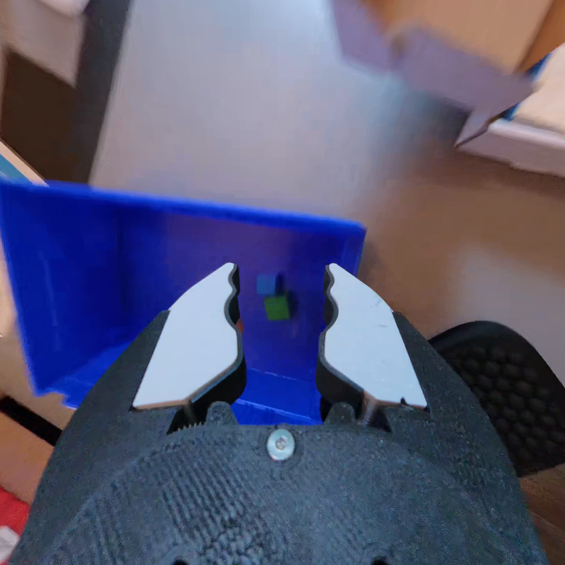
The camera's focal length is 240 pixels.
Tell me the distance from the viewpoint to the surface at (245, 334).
about 292 mm
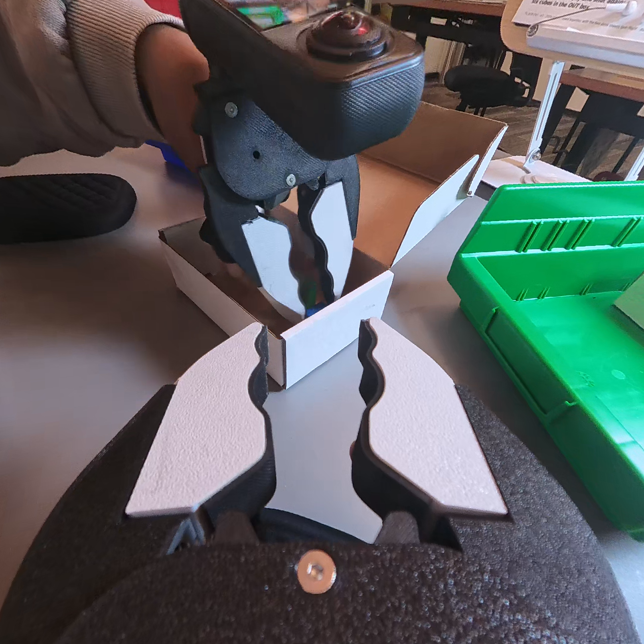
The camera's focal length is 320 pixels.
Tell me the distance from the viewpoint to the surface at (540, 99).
about 3821 mm
